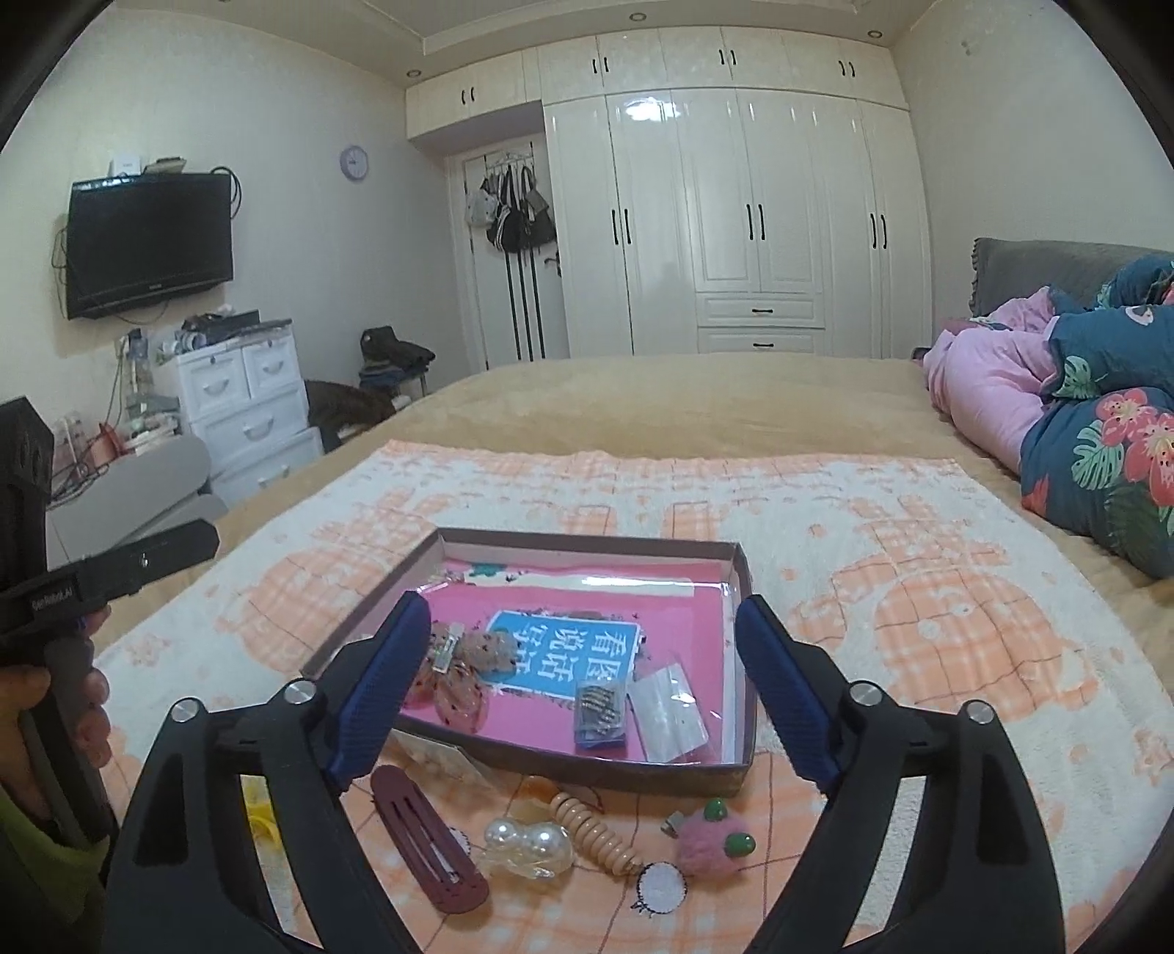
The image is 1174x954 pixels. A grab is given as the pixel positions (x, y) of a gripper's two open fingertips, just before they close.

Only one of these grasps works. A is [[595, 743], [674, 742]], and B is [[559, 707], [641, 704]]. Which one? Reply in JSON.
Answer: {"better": "B", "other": "finger_hits_object"}

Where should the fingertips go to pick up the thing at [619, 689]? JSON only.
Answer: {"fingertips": [[559, 718], [642, 715]]}

